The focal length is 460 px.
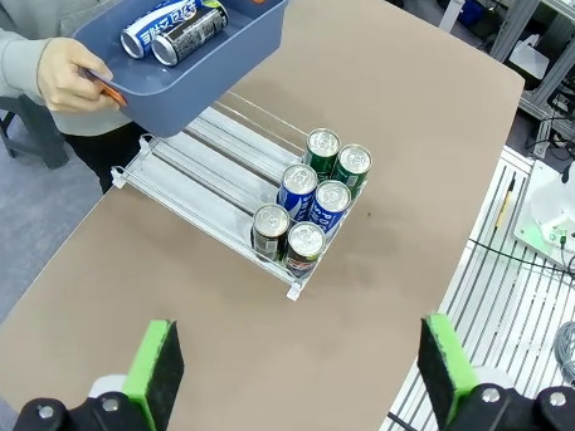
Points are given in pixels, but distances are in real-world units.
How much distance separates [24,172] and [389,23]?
5.156 ft

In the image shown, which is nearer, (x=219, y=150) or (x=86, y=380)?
(x=86, y=380)

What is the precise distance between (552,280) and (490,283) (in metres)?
0.179

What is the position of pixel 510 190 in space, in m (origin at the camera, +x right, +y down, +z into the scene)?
(0.544, -0.056, 1.015)

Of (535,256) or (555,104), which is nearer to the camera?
(535,256)

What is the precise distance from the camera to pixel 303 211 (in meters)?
0.698

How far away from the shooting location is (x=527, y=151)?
2030mm

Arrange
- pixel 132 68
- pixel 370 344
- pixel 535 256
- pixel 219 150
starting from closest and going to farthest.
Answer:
pixel 132 68, pixel 370 344, pixel 219 150, pixel 535 256

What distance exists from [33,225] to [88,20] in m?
1.296

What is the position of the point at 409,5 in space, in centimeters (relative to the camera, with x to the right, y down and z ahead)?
(72.1, -123.8, 241.3)

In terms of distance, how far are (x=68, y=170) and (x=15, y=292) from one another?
55.4 cm

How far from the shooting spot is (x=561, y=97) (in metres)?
1.946

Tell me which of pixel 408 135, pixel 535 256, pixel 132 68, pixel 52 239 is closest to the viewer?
pixel 132 68

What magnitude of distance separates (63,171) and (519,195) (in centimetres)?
168.0

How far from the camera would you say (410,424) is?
2.500 ft

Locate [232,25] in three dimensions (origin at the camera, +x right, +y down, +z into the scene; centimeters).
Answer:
(-8.9, -29.6, 66.3)

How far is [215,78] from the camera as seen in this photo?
0.575 metres

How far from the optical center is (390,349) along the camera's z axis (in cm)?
69.9

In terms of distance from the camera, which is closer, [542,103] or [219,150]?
[219,150]

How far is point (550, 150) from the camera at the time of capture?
80.46 inches

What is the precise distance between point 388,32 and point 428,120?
264mm

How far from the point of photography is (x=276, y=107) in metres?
0.870

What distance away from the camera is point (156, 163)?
78.6cm
